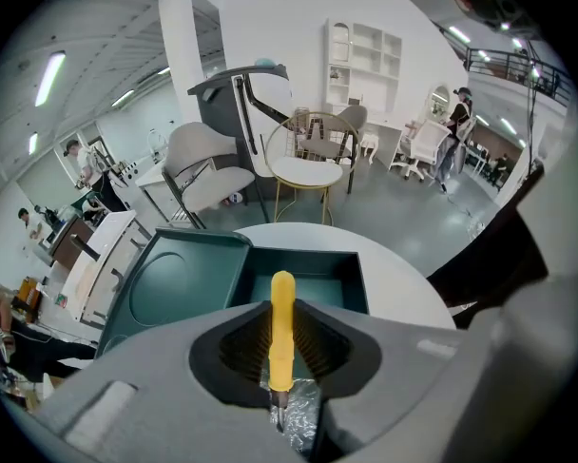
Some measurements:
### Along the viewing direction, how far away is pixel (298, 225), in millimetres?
255

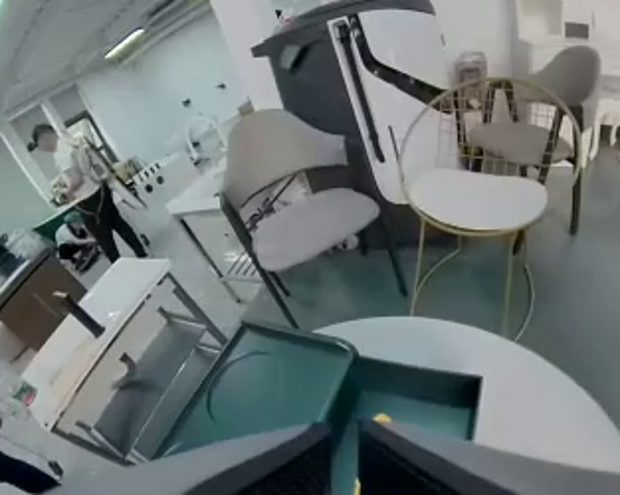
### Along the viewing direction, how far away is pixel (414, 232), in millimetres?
1360

